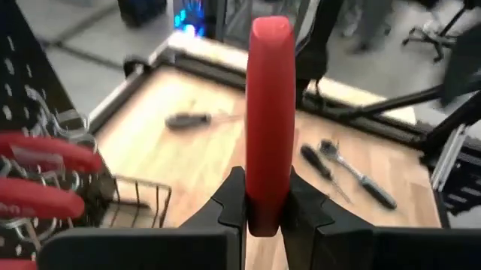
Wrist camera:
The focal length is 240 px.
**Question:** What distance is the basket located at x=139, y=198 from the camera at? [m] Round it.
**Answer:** About 0.43 m.

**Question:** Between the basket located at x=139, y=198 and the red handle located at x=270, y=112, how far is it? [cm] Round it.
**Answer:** About 42 cm.

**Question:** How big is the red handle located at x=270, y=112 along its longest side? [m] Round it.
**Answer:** About 0.07 m.

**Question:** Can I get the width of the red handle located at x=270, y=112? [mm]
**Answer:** About 14 mm.

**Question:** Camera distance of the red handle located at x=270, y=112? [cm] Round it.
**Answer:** About 7 cm.

